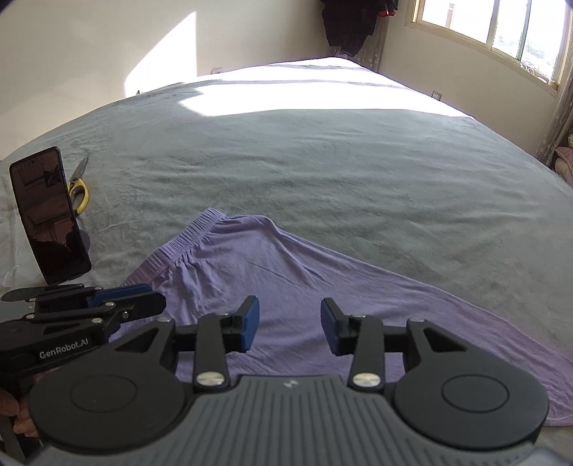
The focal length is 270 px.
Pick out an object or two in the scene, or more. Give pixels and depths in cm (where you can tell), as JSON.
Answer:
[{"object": "grey bed", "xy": [322, 172], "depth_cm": 43.9}, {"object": "garment", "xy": [272, 283], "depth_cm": 28.4}, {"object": "phone", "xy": [48, 215]}]

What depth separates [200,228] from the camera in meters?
0.326

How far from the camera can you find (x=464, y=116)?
3.135ft

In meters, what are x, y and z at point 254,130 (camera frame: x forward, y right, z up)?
(0.539, -0.073, 0.232)

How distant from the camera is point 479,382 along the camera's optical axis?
46mm

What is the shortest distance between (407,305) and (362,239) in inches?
4.22

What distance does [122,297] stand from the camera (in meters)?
0.164

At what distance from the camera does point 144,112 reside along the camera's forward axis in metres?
0.587

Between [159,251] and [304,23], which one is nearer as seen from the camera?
[159,251]

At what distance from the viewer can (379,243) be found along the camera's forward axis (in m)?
0.340

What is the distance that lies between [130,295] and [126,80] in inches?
57.19

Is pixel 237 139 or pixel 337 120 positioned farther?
pixel 337 120

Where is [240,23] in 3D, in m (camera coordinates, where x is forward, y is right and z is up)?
(1.289, -0.311, 1.392)

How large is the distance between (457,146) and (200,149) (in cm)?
70.0

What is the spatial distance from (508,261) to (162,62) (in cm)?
168.6

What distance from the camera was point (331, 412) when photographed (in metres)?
0.045

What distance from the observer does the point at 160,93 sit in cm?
69.6

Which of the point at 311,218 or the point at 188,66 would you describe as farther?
the point at 188,66
